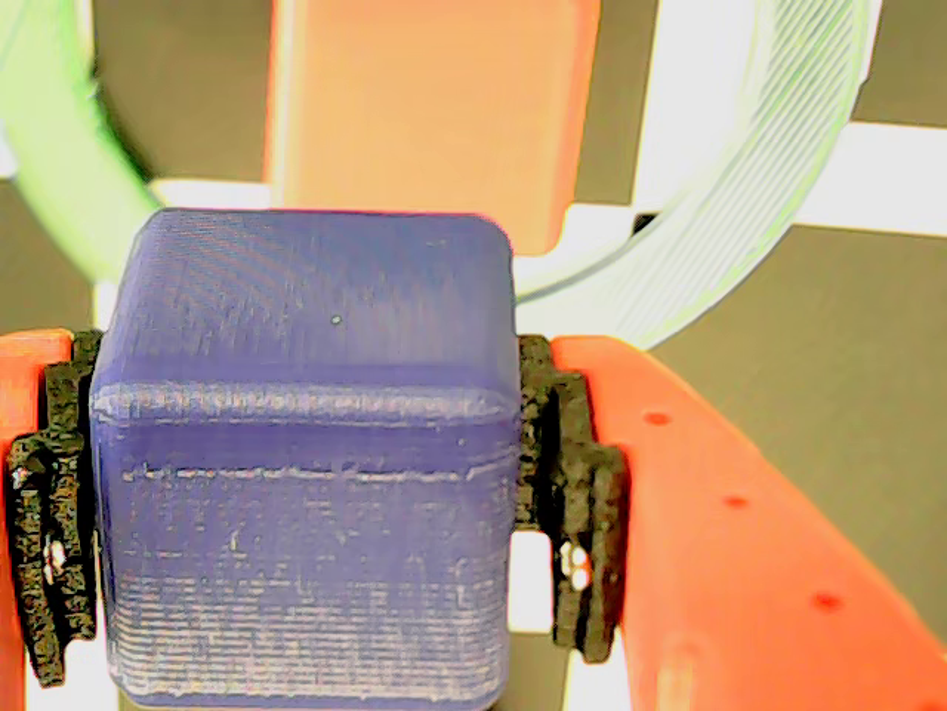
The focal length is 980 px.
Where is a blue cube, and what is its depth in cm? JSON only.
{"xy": [304, 474], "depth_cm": 10.0}
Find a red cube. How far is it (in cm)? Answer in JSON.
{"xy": [420, 113], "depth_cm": 21.1}
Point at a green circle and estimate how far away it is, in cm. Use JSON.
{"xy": [807, 162], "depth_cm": 22.1}
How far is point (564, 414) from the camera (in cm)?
11.1
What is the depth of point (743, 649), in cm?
7.6
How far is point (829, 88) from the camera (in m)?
0.214
